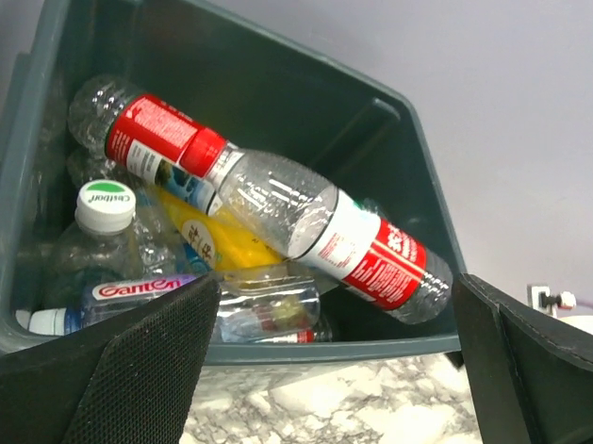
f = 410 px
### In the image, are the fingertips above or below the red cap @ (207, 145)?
below

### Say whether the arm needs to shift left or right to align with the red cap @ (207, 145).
left

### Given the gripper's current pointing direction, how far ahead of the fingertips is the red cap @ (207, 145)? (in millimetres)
159 mm

